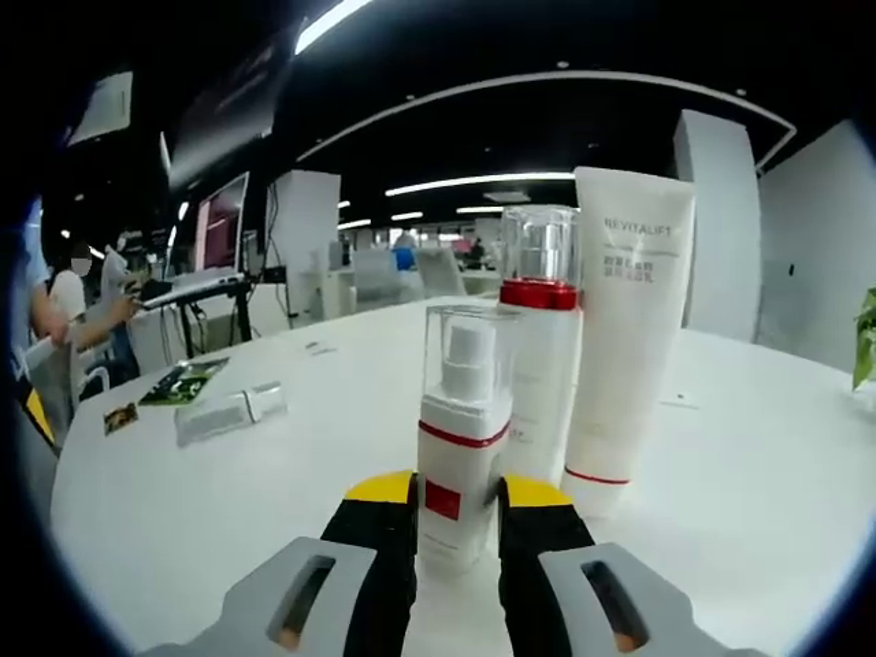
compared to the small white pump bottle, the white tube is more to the right in this shot.
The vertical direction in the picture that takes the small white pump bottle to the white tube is up.
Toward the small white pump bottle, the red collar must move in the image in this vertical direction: down.
